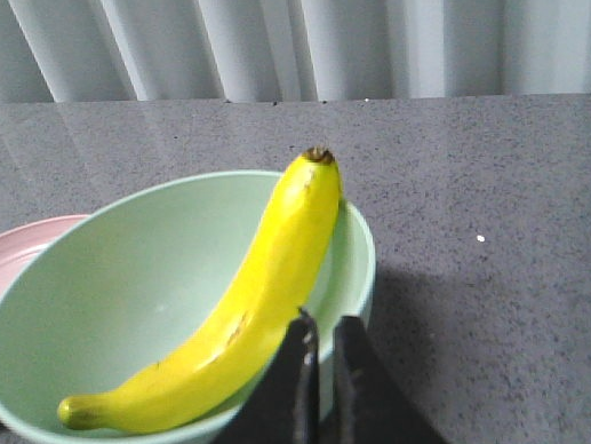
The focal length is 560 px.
[request] quick q: the surface at (65, 193) under 130 cm from the cam? Write 1 for yes and 0 for no.
[reply] 1
[request] For the surface at (394, 413) and the surface at (337, 342), which is farther from the camera? Reply in plain English.
[reply] As for the surface at (394, 413) and the surface at (337, 342), the farther away is the surface at (337, 342).
[request] Is it the surface at (380, 52) or the surface at (520, 165) that's closer to the camera? Reply in plain English.
[reply] Checking the surface at (380, 52) against the surface at (520, 165), the one with less depth is the surface at (520, 165).
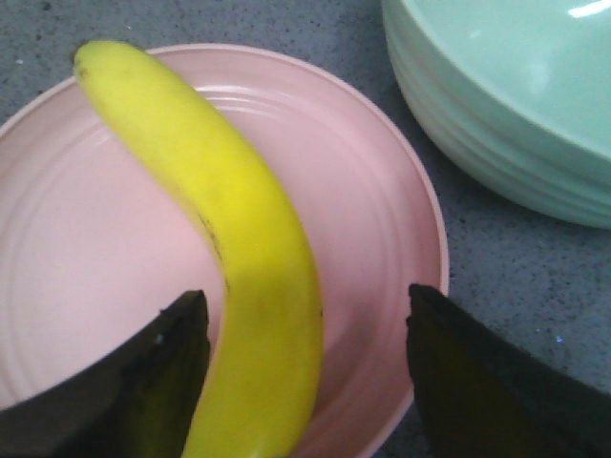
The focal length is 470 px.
[request] quick q: the surface at (486, 161) under 20 cm from the cam? Write 1 for yes and 0 for no.
[reply] 1
[request] For the surface at (431, 288) and the surface at (20, 185), which is farther from the camera? Reply in plain English.
[reply] As for the surface at (431, 288) and the surface at (20, 185), the farther away is the surface at (20, 185).
[request] Is it the surface at (309, 307) or the surface at (571, 59) that's closer to the camera? Reply in plain English.
[reply] Checking the surface at (309, 307) against the surface at (571, 59), the one with less depth is the surface at (309, 307).
